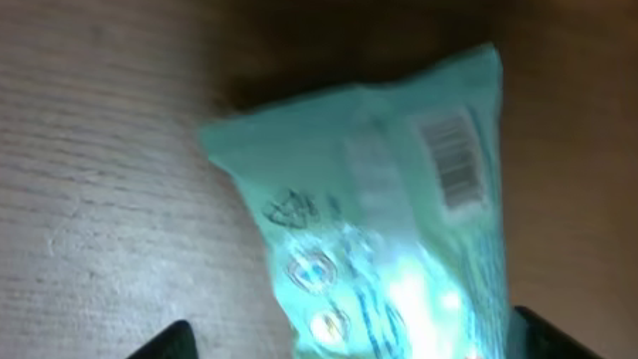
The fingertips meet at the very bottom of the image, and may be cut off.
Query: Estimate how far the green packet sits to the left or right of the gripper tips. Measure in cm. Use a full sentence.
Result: With respect to the gripper tips, the lateral displacement of the green packet is 0.5 centimeters to the right.
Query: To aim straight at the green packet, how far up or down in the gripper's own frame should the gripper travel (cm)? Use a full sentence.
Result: To line the gripper up with the green packet in its own frame, it must move 3.0 centimeters up.
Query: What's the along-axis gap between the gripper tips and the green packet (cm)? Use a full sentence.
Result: Along the tool axis, the green packet sits beyond the tool tip by 3.1 centimeters.
